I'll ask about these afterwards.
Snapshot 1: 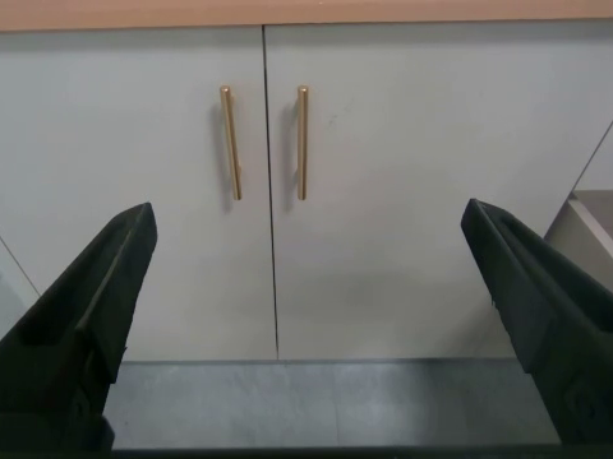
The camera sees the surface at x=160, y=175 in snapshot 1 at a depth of 52.6 centimetres.
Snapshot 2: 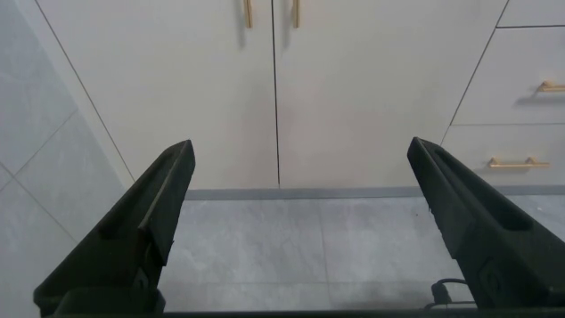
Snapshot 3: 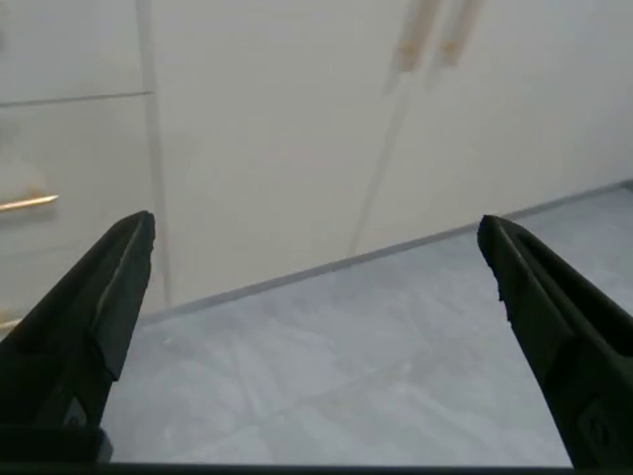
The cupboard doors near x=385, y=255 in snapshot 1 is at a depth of 67.3 centimetres.
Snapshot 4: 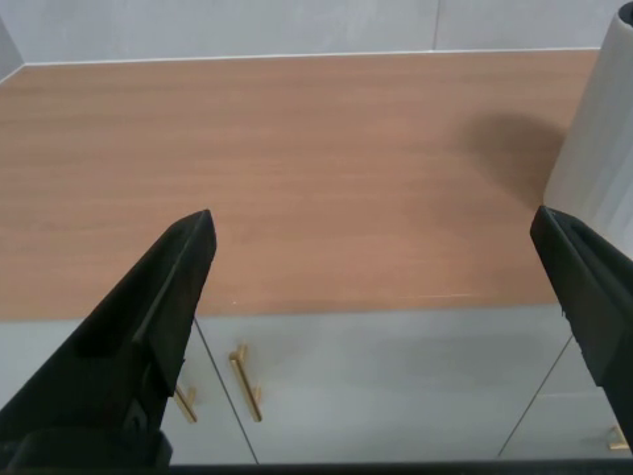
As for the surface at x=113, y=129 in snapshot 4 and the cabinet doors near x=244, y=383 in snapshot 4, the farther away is the surface at x=113, y=129 in snapshot 4.
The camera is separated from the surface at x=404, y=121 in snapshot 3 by 82.7 centimetres.
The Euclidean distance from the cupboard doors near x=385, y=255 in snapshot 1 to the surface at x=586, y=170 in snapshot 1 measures 29.6 centimetres.
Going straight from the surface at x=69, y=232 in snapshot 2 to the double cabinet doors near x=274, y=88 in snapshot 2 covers 53.4 centimetres.
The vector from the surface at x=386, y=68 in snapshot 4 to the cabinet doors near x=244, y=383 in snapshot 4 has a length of 61.0 centimetres.
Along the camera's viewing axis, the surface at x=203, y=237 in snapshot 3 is 79.3 centimetres out.
